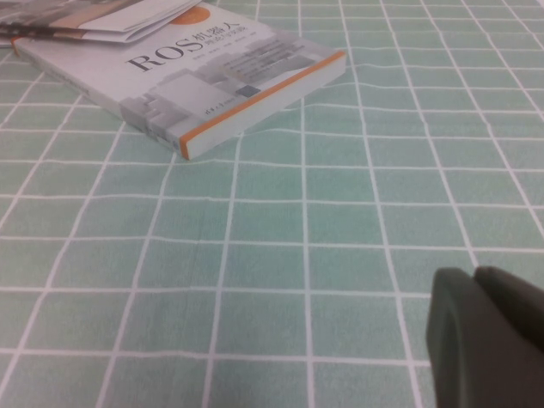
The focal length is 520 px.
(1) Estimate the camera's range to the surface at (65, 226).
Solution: About 31.2 centimetres
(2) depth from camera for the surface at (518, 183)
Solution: About 34.9 centimetres
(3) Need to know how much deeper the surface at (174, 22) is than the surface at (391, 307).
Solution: About 23.9 centimetres
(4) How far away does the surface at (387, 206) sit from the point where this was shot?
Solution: About 32.9 centimetres
